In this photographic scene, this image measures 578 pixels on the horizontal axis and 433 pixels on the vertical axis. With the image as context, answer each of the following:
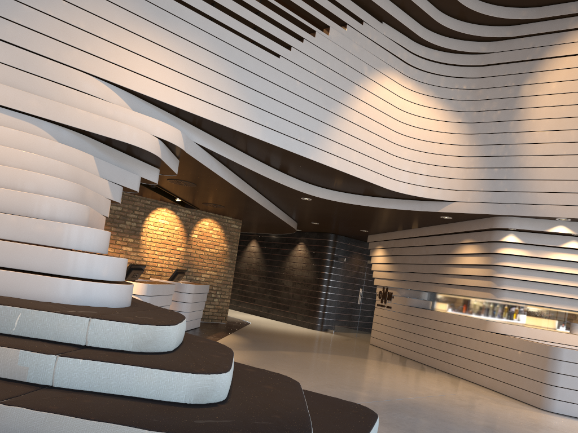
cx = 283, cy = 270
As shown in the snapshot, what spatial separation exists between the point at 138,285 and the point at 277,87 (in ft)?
10.9

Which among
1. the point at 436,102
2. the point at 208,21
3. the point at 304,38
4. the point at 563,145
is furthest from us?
the point at 436,102

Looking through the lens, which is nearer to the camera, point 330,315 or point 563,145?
point 563,145

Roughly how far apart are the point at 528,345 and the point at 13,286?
270 inches

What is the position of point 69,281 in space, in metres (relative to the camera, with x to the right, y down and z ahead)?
(-1.36, 0.07, 3.18)

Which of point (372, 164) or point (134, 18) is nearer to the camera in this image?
point (134, 18)

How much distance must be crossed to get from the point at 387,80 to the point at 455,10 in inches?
56.0

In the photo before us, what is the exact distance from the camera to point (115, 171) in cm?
501

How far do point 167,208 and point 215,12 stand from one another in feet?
19.1

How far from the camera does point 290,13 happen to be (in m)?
6.12

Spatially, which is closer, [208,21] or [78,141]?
[78,141]

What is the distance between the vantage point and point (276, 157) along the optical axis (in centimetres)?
671

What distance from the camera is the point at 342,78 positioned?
6.80 m

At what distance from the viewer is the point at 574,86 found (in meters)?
7.05

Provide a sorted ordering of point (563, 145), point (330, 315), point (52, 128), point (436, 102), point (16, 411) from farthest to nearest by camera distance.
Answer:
point (330, 315) → point (436, 102) → point (563, 145) → point (52, 128) → point (16, 411)

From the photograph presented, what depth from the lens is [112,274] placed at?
11.5 ft

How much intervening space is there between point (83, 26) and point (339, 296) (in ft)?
33.2

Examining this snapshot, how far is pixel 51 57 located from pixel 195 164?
7.06ft

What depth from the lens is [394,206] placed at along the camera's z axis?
831 cm

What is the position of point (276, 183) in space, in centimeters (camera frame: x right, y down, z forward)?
(-10, -133, 764)

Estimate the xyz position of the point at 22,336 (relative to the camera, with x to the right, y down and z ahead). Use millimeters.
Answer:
(-1455, 369, 2781)

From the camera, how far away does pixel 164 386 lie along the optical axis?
8.38 ft

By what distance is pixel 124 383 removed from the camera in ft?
8.34
